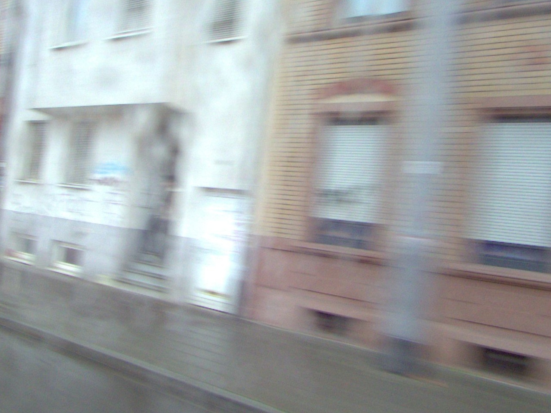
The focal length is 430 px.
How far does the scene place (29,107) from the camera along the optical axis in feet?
29.4

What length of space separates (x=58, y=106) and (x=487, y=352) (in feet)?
28.7

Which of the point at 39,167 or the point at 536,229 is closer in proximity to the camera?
the point at 536,229

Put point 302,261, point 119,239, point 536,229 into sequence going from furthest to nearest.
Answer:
point 119,239
point 302,261
point 536,229

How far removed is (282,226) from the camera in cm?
695

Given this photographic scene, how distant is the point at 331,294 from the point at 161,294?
3.18 m

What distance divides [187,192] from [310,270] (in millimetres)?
2705

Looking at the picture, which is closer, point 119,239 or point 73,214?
point 119,239

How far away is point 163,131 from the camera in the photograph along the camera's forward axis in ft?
30.3

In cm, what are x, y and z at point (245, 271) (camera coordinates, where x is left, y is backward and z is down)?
(51, -712, 106)

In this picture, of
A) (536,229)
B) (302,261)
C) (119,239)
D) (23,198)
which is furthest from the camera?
(23,198)

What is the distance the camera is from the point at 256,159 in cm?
724

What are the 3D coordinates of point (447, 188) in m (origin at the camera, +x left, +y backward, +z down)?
(-2.29, -6.06, -0.23)

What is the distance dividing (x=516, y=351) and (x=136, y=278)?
638 centimetres

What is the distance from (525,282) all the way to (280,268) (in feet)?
10.7

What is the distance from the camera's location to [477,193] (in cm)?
595

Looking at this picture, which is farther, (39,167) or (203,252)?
(39,167)

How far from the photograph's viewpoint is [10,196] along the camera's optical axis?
9.95 meters

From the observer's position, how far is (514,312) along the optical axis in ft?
18.2

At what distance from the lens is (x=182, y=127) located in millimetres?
9104

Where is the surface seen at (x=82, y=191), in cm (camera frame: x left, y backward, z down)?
(420, -889, -32)

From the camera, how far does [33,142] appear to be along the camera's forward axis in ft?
32.7

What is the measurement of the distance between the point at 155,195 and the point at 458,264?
6.02 metres
